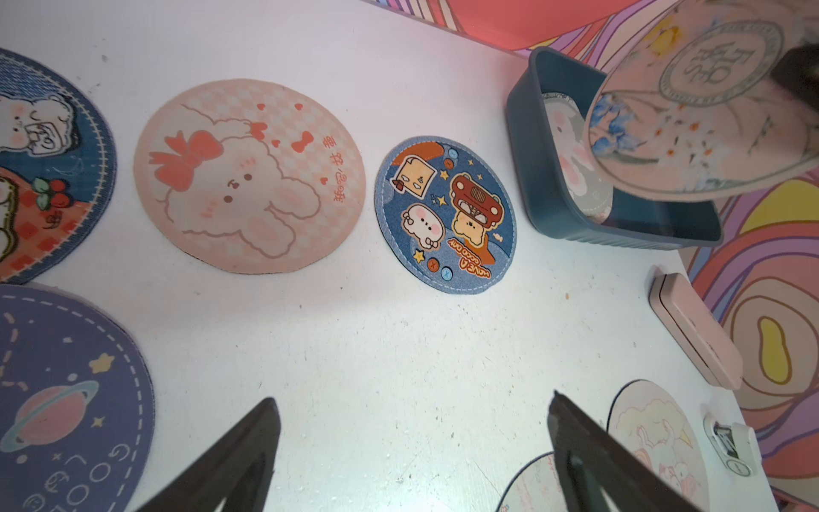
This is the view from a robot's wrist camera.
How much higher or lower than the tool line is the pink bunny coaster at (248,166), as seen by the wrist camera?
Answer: 0.037 m up
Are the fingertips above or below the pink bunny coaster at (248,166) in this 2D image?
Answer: below
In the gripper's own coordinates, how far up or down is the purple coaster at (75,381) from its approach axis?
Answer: 0.055 m down
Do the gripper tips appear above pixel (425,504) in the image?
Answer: yes
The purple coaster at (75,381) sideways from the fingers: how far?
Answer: 0.201 m to the left
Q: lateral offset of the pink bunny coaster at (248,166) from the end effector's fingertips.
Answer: 0.141 m to the left
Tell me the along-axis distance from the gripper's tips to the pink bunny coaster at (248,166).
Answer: 0.193 m
